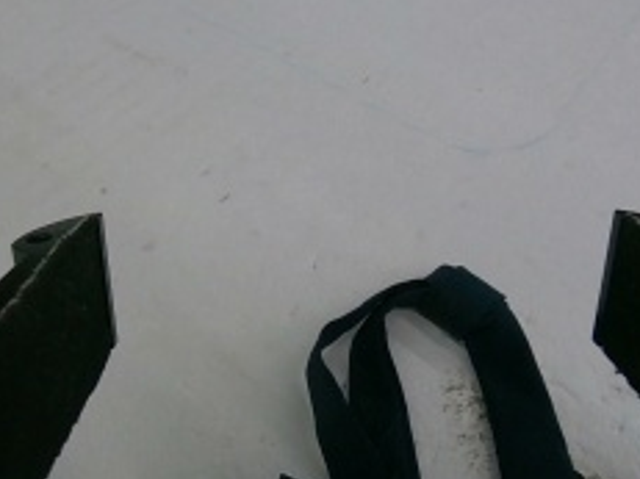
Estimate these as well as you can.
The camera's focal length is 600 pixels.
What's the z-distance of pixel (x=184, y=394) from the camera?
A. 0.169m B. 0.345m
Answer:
A. 0.169m
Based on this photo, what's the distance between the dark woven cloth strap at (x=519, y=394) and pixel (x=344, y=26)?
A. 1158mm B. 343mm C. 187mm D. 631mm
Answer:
C. 187mm
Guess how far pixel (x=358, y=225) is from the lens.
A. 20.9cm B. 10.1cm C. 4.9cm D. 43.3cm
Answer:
A. 20.9cm
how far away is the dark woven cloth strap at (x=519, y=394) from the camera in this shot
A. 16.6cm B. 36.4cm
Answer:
A. 16.6cm
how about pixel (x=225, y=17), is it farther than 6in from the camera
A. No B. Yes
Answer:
B. Yes
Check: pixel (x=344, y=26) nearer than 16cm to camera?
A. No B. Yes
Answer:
A. No
